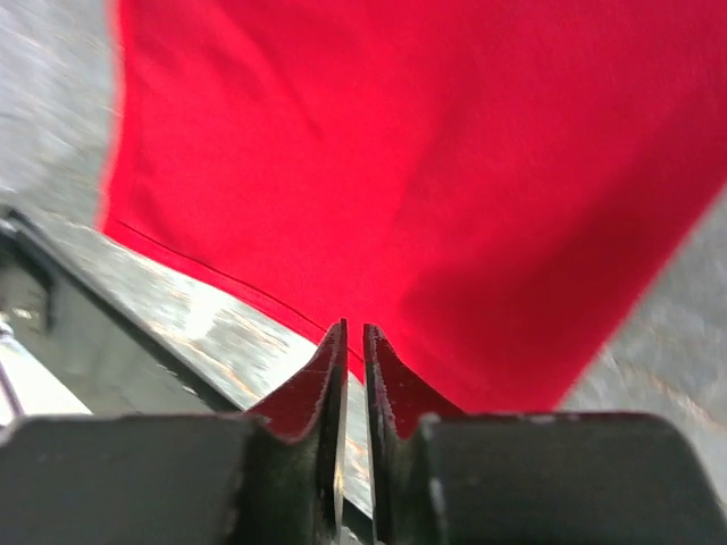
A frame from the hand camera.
* **distance camera to point (382, 294) (centimetres):** 18.7
* **point (424, 207) depth from viewpoint (centimetres):** 16.4
* **point (462, 246) depth value (centimetres):** 16.3
* **distance point (384, 38) to point (382, 294) (centimetres):** 9.6
* **point (275, 211) / point (462, 246) distance (centimetres):** 8.5
